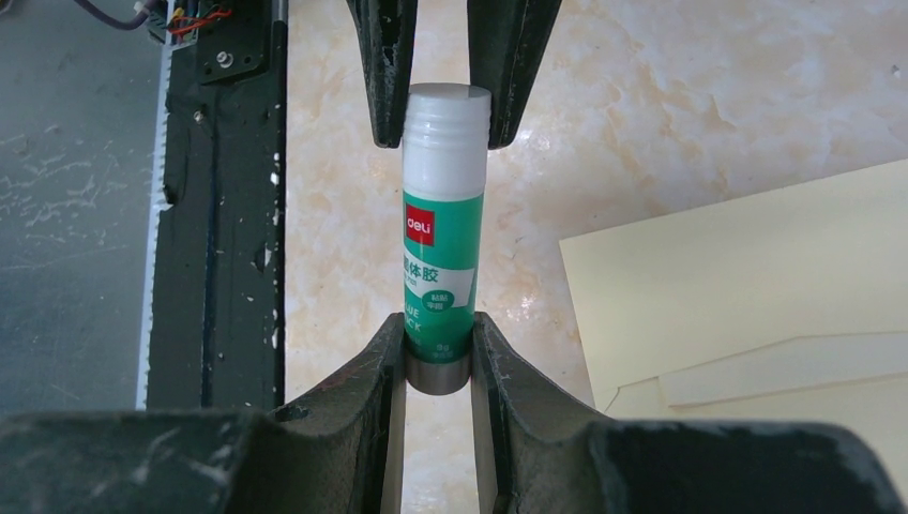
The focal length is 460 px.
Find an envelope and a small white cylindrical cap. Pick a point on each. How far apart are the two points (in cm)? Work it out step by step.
Envelope: pixel (739, 295), depth ≈ 25.7 cm
Small white cylindrical cap: pixel (449, 107), depth ≈ 9.3 cm
Gap across the image ≈ 16.8 cm
Depth gap = 25.7 − 9.3 = 16.4 cm
Total distance = √(gap across the image² + depth gap²) = √(16.8² + 16.4²) = 23.5 cm
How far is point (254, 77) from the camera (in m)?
0.390
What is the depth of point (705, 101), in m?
0.283
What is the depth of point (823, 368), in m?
0.238
